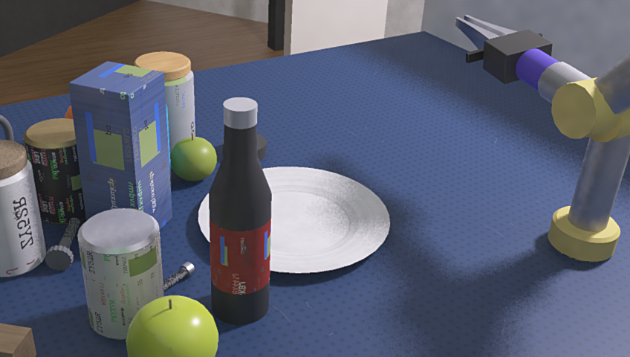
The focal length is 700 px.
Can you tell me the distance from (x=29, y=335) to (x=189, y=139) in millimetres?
362

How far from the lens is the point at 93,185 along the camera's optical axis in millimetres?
792

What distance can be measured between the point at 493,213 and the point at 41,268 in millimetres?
558

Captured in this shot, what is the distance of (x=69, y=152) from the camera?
80.1cm

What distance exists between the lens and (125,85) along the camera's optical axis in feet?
2.42

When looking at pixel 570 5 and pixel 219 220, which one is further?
pixel 570 5

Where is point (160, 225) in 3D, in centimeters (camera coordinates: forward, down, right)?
(84.5, 5.7, -18.7)

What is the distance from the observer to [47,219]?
0.84 meters

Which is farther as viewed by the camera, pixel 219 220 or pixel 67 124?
pixel 67 124

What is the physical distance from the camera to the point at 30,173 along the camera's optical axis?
0.73m

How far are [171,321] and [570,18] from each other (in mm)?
948

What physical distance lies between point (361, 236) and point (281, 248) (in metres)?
0.10

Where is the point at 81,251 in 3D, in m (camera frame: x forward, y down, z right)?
(0.645, 0.067, -0.215)

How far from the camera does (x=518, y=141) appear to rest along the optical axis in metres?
1.11

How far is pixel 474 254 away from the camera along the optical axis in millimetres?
839

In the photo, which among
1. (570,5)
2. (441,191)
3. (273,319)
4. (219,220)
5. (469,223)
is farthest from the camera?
(570,5)

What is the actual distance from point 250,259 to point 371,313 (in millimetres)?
151

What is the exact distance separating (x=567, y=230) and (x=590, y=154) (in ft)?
0.32

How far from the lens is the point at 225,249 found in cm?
66.7

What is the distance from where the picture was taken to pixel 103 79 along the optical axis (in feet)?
2.45

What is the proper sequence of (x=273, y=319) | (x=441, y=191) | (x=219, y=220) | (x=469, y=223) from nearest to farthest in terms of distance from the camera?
(x=219, y=220)
(x=273, y=319)
(x=469, y=223)
(x=441, y=191)

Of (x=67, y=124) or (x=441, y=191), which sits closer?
(x=67, y=124)

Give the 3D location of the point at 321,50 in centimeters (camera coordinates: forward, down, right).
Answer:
(142.2, -26.0, 1.3)
